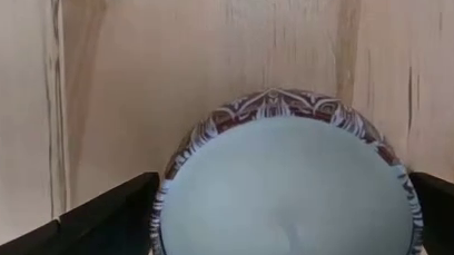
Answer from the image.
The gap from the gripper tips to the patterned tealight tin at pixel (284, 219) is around 2.1 centimeters.
